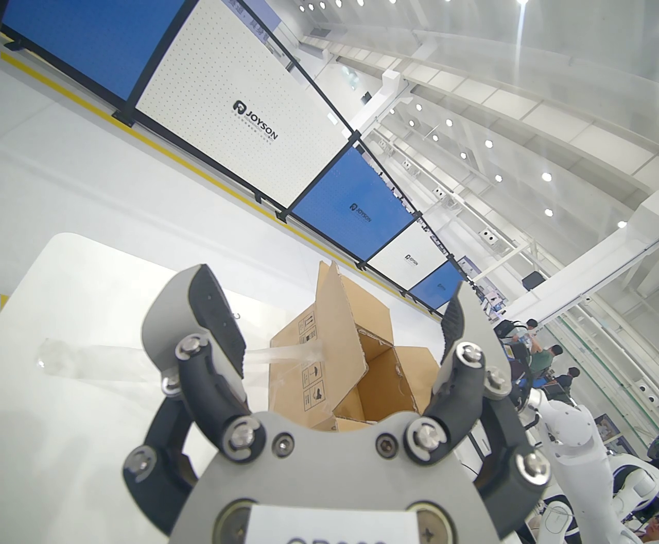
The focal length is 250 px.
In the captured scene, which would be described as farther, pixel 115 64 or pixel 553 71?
pixel 553 71

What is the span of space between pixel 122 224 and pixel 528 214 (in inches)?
421.67

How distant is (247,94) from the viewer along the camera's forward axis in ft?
6.034

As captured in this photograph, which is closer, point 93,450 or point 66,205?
point 93,450

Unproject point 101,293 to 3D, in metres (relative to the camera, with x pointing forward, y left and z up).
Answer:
(0.377, 0.377, -0.034)

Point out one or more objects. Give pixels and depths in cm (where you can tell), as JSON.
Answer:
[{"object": "clear strip", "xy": [82, 355]}, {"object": "box", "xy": [349, 361], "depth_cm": 33.1}]

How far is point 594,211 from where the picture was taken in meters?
6.655

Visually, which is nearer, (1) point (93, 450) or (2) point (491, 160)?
(1) point (93, 450)

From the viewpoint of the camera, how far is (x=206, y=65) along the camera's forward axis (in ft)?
5.388

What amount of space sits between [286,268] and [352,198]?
1.239m

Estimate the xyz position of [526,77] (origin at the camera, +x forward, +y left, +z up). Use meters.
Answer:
(6.436, -5.459, 5.609)

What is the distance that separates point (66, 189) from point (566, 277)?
871.9 cm

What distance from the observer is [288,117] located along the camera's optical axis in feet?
6.687

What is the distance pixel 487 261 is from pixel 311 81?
27.300ft

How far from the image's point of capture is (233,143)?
205.7 centimetres

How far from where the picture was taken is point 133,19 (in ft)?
4.416

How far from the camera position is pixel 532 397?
0.528 meters

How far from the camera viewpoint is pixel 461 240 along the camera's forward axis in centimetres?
858.1
